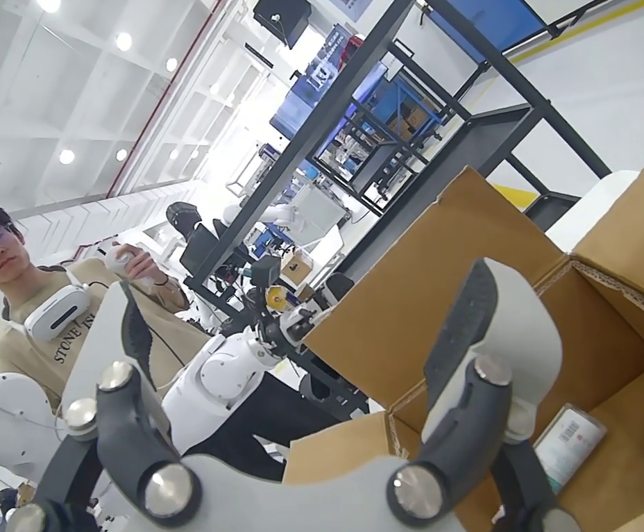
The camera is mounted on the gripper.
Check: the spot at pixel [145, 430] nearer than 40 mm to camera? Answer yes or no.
No

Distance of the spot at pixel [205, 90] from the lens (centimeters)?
Around 522.0 cm

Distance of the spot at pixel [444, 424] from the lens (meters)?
Around 0.071 m

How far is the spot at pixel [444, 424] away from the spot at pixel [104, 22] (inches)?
Around 233.6 in

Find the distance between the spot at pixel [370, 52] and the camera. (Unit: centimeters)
Around 60.6 cm

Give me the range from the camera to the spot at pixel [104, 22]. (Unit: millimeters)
Around 4047 mm

